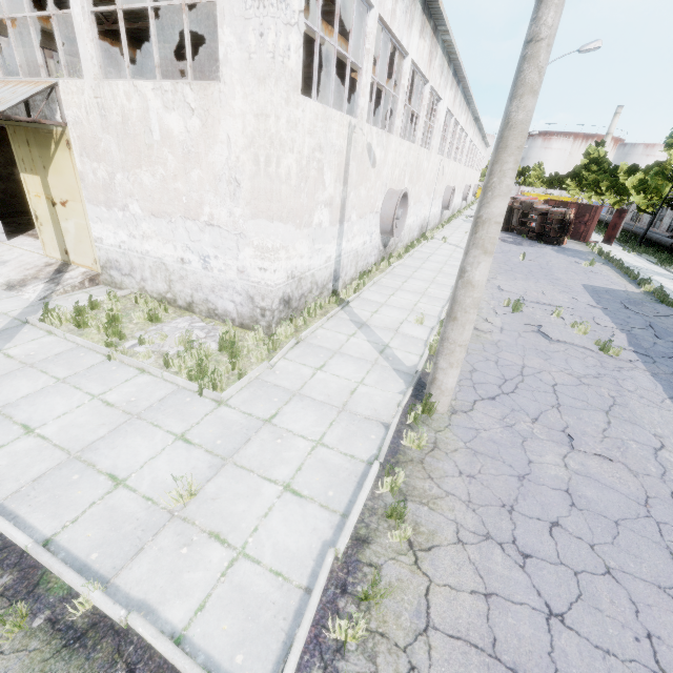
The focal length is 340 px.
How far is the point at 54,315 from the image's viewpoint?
8.25m

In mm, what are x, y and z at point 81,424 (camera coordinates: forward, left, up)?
(5496, 4165, -1434)

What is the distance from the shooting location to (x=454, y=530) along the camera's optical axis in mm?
4457

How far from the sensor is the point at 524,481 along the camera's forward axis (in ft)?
17.4

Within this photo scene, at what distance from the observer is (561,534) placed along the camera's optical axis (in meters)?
4.55

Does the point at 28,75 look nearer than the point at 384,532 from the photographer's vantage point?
No

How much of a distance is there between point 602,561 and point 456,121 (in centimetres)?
3003

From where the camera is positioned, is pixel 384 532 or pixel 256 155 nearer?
pixel 384 532

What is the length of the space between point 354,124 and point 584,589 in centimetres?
1115

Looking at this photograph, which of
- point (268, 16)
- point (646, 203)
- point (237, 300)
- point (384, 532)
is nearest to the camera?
point (384, 532)

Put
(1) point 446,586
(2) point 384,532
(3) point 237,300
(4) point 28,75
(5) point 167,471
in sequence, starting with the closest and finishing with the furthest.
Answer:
(1) point 446,586, (2) point 384,532, (5) point 167,471, (3) point 237,300, (4) point 28,75

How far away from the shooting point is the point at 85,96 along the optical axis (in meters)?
8.25

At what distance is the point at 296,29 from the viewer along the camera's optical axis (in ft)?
21.2

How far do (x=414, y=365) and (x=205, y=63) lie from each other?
96.4 ft

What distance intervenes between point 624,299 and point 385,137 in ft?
42.0

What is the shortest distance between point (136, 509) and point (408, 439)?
4062mm

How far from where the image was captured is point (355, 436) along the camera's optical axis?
19.1ft

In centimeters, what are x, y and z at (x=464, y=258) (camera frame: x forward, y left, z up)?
(545, -207, 127)

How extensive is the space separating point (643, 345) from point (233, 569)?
13021 millimetres

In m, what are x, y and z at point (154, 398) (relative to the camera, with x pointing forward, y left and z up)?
(6.23, 3.38, -1.14)

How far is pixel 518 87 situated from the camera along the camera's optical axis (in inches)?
171

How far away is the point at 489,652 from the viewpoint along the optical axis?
3.34 m

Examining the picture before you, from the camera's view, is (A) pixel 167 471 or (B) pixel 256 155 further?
(B) pixel 256 155
